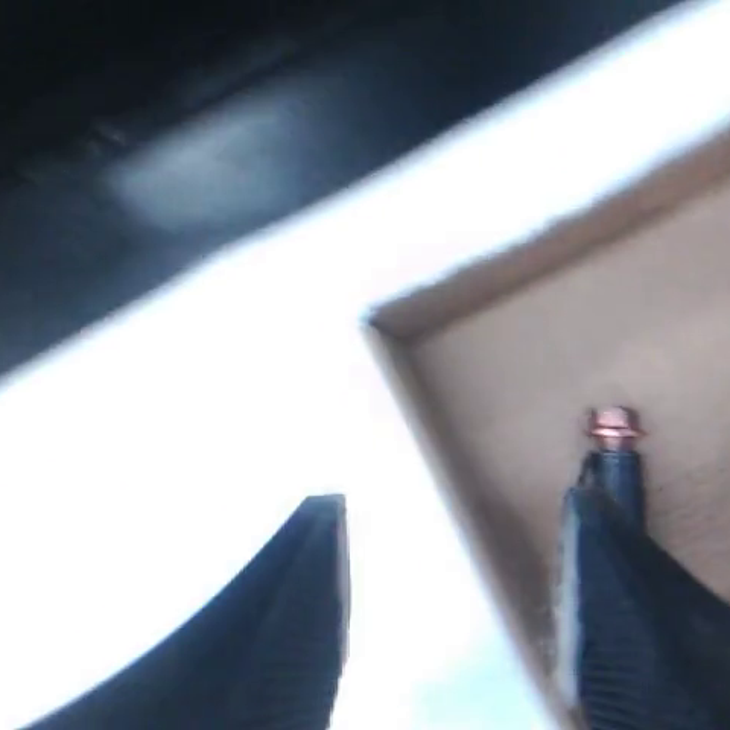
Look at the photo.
Would the copper bolt at pixel x=613, y=426 sit on the left once the photo is rotated through 180 degrees?

Yes.

Which way should the copper bolt at pixel x=613, y=426 slide to reach the farther side edge of the photo, right or left?

Left.

